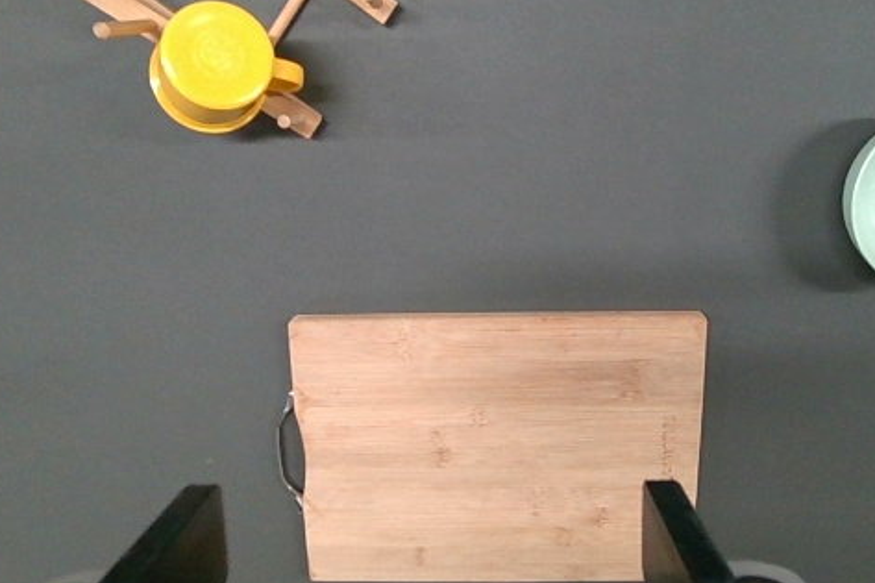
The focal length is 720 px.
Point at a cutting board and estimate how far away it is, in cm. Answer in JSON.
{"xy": [481, 448], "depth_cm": 59.0}
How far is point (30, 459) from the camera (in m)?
0.61
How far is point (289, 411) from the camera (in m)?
0.60
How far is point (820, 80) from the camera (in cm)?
53.2
